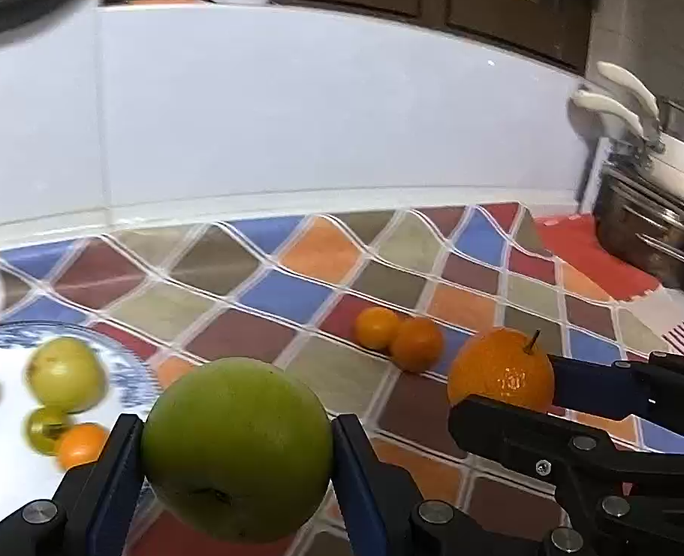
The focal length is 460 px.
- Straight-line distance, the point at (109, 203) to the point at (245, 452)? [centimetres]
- 36.3 centimetres
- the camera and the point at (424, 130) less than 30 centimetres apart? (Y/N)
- N
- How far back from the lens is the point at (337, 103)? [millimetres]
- 445 millimetres
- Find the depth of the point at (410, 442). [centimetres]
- 28.6 centimetres
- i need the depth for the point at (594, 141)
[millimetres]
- 693 millimetres
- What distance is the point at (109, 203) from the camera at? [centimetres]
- 38.2 centimetres
